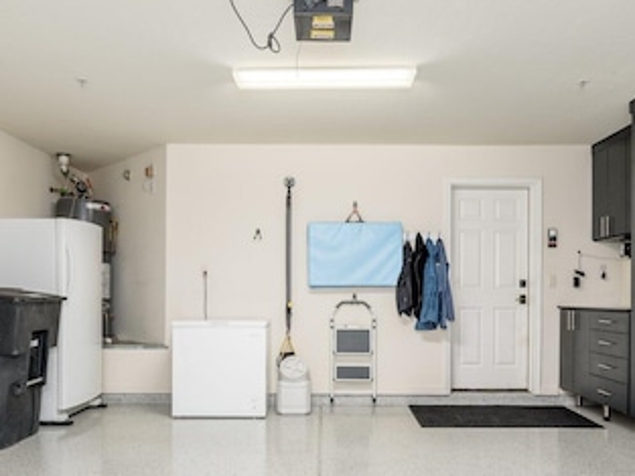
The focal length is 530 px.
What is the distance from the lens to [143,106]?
4.13 metres

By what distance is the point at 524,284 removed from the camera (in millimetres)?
5171

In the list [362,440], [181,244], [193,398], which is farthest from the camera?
[181,244]

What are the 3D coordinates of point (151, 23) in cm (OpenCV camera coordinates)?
(-87, -110, 290)

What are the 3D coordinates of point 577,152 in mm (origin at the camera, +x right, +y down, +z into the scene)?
(2523, -787, 5220)

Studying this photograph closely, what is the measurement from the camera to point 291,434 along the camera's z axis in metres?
3.81

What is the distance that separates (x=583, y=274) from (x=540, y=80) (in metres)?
2.30

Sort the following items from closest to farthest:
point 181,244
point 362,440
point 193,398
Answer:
point 362,440, point 193,398, point 181,244

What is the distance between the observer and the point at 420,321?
15.9 feet

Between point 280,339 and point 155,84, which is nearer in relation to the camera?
point 155,84

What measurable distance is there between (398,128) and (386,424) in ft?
8.21

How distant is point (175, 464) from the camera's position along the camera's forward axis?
3.09 m

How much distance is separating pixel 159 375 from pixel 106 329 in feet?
3.08

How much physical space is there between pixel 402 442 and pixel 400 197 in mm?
2413

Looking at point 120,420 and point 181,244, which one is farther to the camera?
point 181,244

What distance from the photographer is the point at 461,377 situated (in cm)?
509

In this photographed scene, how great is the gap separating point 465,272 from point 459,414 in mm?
1417

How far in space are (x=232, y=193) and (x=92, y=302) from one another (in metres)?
1.62

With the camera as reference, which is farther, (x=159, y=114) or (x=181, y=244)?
(x=181, y=244)

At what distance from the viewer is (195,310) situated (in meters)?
5.02

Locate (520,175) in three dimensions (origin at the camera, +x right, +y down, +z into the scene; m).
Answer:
(1.97, -0.57, 5.20)

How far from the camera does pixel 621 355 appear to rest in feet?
13.1

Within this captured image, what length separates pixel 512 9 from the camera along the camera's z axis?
2752mm
